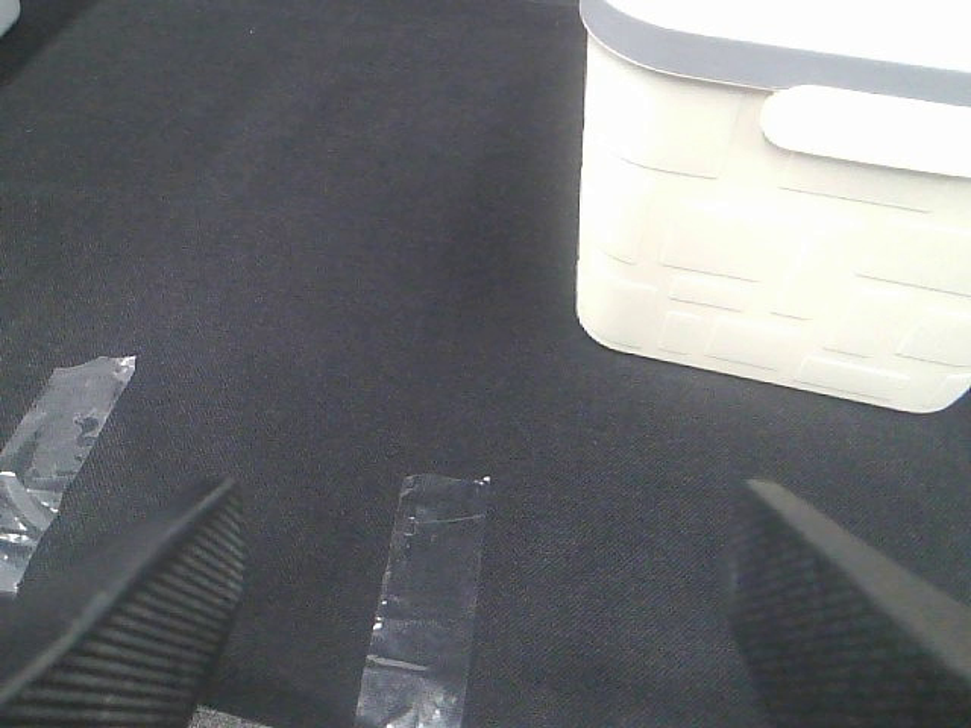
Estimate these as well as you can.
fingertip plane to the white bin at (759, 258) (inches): 9
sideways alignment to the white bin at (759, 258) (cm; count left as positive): -13
